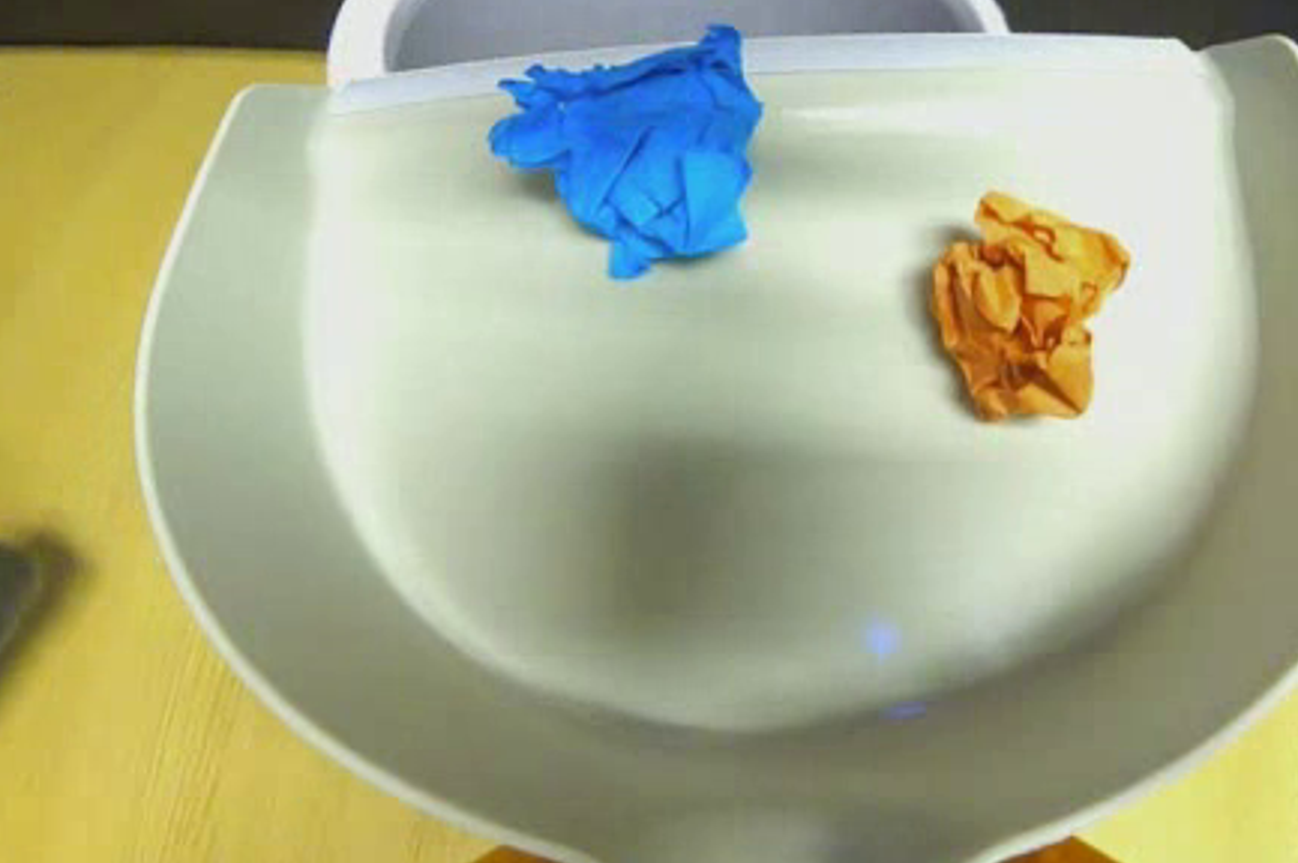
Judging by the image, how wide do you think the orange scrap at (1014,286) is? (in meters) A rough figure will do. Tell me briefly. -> Around 0.03 metres across.
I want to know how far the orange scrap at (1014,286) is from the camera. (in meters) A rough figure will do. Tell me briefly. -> Looks like 0.16 metres.
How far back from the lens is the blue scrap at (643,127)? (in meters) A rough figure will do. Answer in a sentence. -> The depth is 0.17 metres.
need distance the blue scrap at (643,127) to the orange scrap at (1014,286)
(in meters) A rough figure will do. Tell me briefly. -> Best guess: 0.07 metres.
